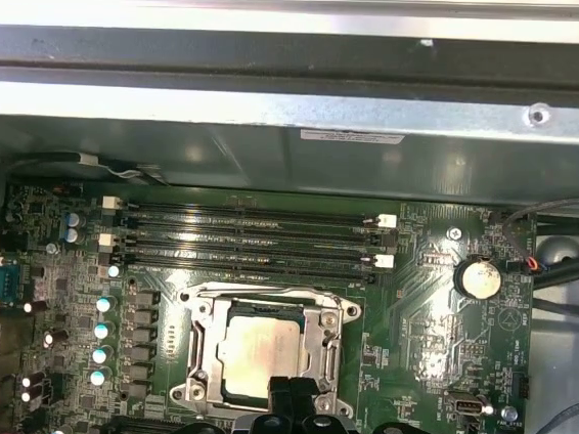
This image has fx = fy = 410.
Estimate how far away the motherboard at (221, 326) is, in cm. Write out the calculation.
True size ≈ 28.5 cm
Edge pixels: (32, 331), (530, 319)
Size in the image = √((530 - 32)² + (331 - 319)²) = 498 px
Distance from the camera = focal length · true size / size in the image = 410 · 28.5 / 498 = 23.5 cm
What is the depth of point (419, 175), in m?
0.169
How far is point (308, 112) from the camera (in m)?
0.080
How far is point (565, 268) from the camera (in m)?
0.226
